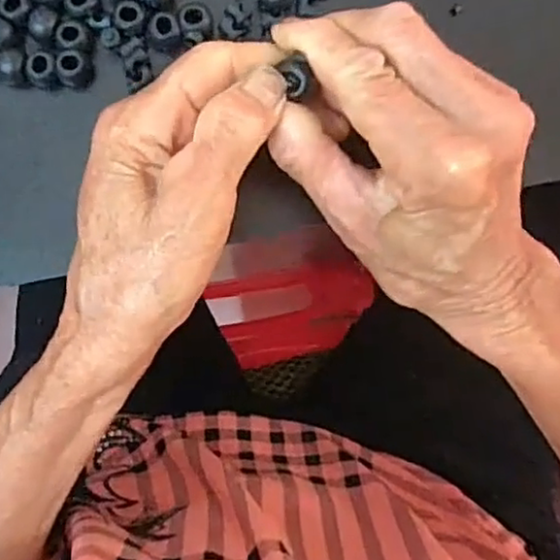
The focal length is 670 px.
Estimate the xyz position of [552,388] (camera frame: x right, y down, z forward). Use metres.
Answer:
(0.097, 0.037, 0.270)

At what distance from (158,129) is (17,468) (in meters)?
0.143

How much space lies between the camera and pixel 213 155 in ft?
0.691

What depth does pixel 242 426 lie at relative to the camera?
1.362ft

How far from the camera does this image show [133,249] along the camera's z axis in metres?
0.214

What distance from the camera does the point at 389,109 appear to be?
21.6cm

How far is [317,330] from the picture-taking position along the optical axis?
0.548 metres

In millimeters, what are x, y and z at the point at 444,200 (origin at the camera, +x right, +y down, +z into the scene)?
(50, -26, 218)

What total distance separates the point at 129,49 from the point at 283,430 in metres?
0.247

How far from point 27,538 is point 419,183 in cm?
21.6

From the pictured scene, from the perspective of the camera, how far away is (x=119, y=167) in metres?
0.216

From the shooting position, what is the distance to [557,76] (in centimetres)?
32.1

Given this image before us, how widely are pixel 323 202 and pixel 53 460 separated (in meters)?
0.145

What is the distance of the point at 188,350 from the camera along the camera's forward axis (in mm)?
535

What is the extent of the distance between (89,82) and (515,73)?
0.199 metres

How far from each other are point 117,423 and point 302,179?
23.1cm

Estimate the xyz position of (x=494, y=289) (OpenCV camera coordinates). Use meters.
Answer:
(0.074, 0.001, 0.255)

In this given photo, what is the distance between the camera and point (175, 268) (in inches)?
8.49
